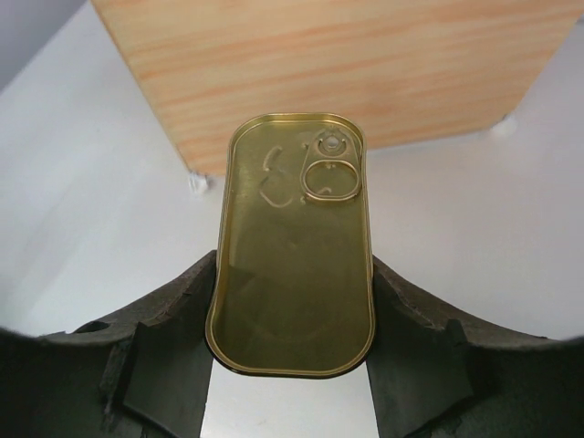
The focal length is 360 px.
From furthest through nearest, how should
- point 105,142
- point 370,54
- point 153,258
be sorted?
point 105,142
point 153,258
point 370,54

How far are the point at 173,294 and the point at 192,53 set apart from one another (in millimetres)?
252

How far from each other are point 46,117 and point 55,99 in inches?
1.35

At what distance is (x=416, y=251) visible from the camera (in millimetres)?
409

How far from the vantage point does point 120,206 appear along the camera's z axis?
1.513ft

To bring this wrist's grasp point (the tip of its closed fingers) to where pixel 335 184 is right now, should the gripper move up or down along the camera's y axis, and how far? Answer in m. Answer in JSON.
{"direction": "up", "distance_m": 0.030}

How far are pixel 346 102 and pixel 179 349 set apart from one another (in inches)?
13.26

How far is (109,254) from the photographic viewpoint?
1.426 feet

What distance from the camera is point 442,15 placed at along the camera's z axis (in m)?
0.301

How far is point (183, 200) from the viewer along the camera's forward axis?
0.458 metres

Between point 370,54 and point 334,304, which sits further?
point 370,54

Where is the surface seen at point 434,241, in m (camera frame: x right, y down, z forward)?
(0.162, 0.026, 0.412)

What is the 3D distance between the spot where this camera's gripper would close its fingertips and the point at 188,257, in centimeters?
30.4

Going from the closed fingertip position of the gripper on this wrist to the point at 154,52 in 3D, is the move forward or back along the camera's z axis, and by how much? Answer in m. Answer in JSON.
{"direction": "forward", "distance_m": 0.131}

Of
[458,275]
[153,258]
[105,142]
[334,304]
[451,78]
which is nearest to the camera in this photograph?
[334,304]

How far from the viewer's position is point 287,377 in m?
0.108

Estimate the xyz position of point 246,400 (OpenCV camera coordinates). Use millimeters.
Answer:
(-49, 183, 358)

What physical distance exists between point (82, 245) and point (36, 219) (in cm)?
8.3

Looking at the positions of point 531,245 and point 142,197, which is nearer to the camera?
point 531,245

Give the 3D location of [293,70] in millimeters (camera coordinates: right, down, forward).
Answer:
(-1, -135, 324)

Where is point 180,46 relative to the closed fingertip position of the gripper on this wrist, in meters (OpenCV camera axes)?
(-0.089, -0.154, 0.131)

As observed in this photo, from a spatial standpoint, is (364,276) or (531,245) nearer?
(364,276)

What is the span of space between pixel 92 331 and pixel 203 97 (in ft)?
0.975

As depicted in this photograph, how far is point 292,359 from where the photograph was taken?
108mm

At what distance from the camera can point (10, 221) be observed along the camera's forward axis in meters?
0.464

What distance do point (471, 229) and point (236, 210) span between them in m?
0.362

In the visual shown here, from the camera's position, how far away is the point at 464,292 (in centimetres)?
38.6
